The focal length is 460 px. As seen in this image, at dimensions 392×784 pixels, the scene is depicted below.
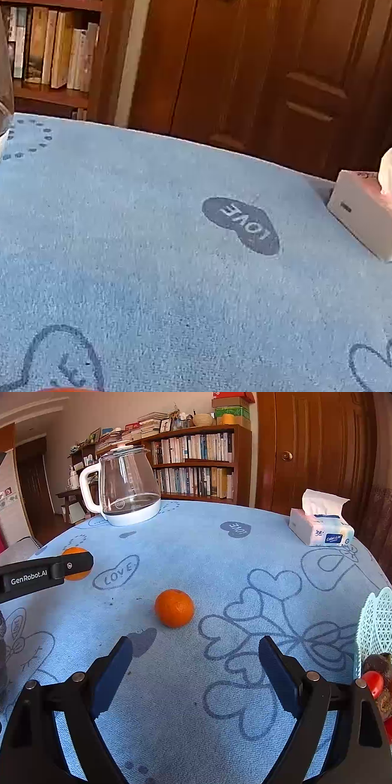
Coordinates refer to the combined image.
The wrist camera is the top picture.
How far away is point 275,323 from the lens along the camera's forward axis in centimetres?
27.7

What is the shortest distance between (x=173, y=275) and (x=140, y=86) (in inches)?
45.09

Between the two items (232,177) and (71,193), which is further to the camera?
(232,177)

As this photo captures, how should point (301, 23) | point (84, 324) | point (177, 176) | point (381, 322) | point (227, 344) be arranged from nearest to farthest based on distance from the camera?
point (84, 324)
point (227, 344)
point (381, 322)
point (177, 176)
point (301, 23)

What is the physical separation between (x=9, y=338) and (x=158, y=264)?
11.4 cm

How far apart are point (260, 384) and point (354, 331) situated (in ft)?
0.332

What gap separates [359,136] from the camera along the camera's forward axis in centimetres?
134.7

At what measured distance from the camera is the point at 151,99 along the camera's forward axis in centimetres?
137.3

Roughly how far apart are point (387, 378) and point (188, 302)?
140 mm

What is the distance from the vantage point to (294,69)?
1.301 m

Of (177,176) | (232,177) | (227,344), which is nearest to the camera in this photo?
(227,344)

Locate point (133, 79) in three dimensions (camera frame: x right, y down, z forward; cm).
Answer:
(-17.0, -35.2, 135.2)

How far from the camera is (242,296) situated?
0.292m

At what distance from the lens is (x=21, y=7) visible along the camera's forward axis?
110.4 centimetres

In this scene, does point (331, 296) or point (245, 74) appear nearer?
point (331, 296)

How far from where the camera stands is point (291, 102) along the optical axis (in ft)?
4.392

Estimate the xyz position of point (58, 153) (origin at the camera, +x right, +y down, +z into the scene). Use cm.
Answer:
(-11.8, -4.0, 39.5)

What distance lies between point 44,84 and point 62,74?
0.060m

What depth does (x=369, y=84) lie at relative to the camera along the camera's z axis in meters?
1.291

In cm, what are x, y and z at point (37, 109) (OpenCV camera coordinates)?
(-42.4, -25.5, 123.2)

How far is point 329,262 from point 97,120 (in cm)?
94.8

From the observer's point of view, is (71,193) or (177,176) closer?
(71,193)

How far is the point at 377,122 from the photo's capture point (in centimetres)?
132.8
